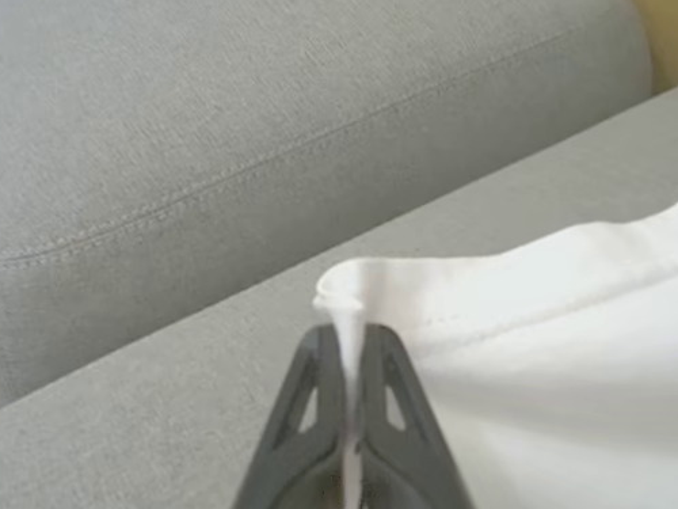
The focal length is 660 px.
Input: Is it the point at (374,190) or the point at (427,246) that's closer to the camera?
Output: The point at (427,246)
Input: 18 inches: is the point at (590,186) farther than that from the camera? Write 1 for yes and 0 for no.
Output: 0
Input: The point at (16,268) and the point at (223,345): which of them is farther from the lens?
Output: The point at (16,268)
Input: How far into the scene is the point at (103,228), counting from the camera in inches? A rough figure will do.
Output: Around 15 inches
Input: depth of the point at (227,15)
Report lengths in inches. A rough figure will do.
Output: Around 19 inches
